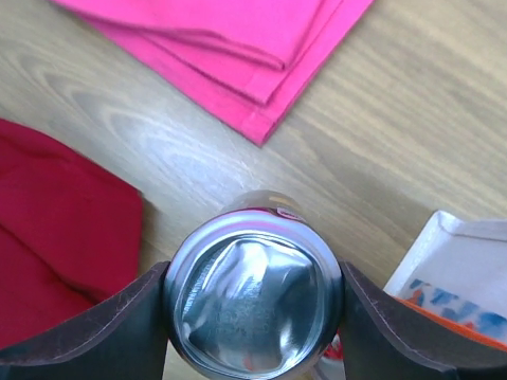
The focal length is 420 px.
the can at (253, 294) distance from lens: 12.0 cm
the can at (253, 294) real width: 5.4 cm
